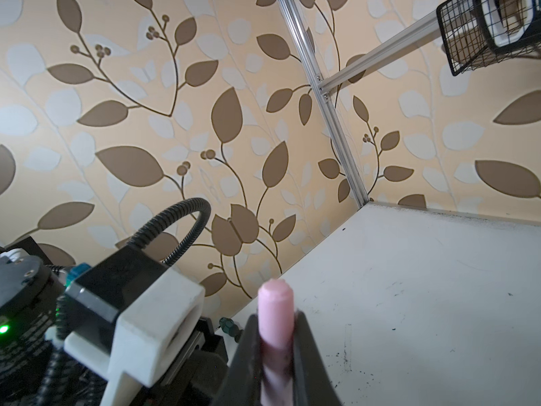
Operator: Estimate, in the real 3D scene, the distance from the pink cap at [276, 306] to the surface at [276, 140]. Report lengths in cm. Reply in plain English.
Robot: Straight-line distance, the pink cap at [276, 306] to the surface at [276, 140]: 71.1 cm.
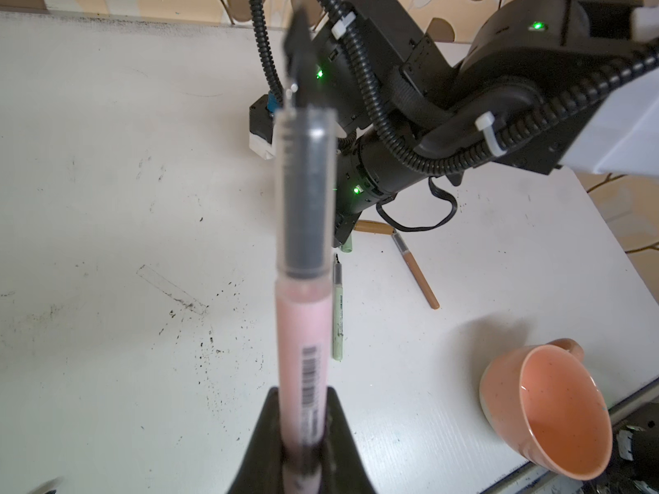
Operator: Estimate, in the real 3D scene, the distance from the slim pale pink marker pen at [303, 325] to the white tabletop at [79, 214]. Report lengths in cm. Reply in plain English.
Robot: Straight-line distance, the slim pale pink marker pen at [303, 325] to the white tabletop at [79, 214]: 36.4 cm.
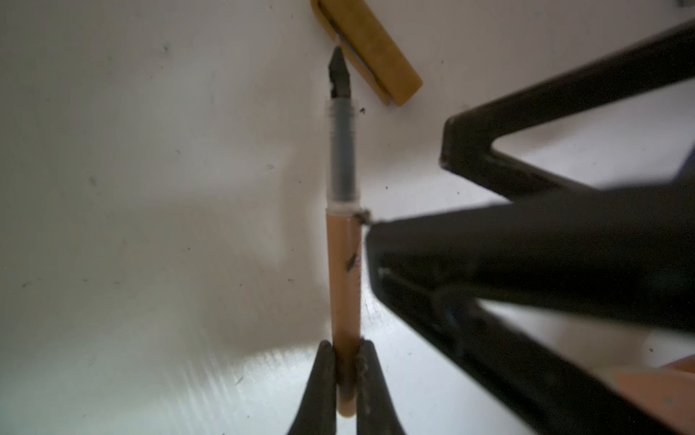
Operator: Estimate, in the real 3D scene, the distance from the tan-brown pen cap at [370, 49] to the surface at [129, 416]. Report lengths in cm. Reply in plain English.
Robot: Straight-line distance, the tan-brown pen cap at [370, 49] to the surface at [129, 416]: 17.2 cm.
